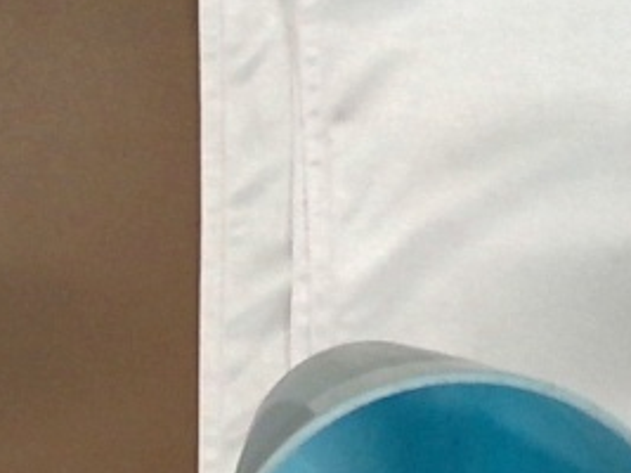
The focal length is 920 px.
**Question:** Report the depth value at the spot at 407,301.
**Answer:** 42.1 cm

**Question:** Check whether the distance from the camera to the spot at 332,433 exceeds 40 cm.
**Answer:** No

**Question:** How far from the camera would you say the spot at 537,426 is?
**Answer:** 19.5 cm

